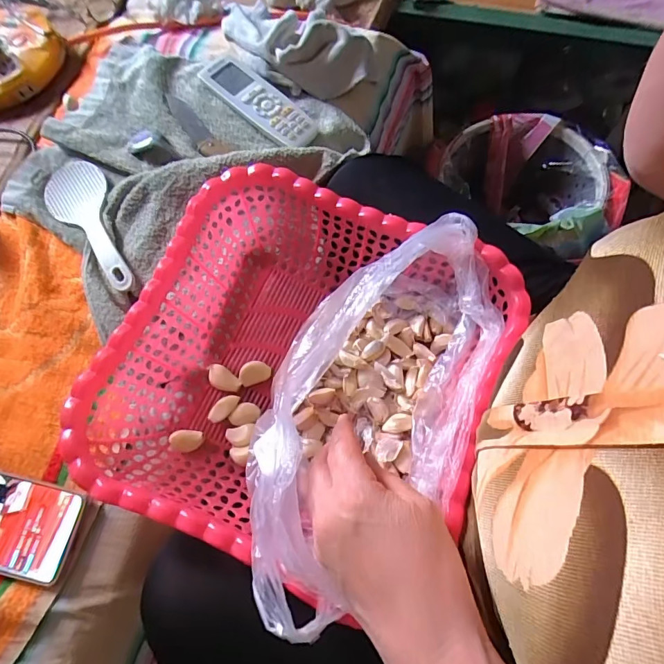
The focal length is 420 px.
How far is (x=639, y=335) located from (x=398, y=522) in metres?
0.146

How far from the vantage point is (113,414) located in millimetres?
361

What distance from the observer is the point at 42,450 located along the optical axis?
1.276 feet

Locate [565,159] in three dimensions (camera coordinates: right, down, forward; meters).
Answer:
(0.403, -0.298, 0.717)

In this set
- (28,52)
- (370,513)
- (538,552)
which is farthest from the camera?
(28,52)

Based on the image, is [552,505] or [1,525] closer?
[552,505]

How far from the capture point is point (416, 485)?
0.330 metres

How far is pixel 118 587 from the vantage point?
36.9 centimetres

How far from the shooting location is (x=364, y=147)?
530 millimetres

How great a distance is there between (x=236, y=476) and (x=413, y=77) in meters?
0.606

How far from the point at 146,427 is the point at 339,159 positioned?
14.06 inches

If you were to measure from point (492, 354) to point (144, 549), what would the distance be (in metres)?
0.355

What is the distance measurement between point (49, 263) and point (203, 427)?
0.818ft

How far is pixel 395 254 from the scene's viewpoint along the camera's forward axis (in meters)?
0.307

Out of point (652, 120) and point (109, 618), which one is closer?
point (652, 120)

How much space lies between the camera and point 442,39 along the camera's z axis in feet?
2.406

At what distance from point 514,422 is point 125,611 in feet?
1.222

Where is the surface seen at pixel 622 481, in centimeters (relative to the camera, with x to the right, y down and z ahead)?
(11.8, 6.1, 17.0)

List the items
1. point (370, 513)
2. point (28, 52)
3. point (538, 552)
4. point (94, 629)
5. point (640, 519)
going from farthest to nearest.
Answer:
point (28, 52) > point (94, 629) > point (370, 513) > point (538, 552) > point (640, 519)

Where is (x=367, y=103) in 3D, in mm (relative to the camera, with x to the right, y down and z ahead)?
(47, -308, 560)

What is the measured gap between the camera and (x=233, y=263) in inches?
17.34

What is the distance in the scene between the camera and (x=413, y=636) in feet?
0.641

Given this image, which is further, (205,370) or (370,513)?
(205,370)
